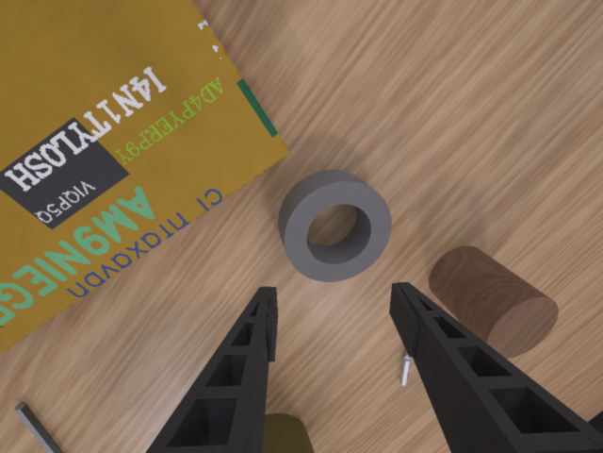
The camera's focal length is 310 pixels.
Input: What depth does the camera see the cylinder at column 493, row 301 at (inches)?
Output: 6.1
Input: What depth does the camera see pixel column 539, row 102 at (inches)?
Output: 6.3
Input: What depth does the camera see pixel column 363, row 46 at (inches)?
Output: 5.2
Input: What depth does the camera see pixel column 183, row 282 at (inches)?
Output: 6.3
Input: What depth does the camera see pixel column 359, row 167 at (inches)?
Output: 6.1
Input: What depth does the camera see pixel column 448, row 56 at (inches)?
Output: 5.5
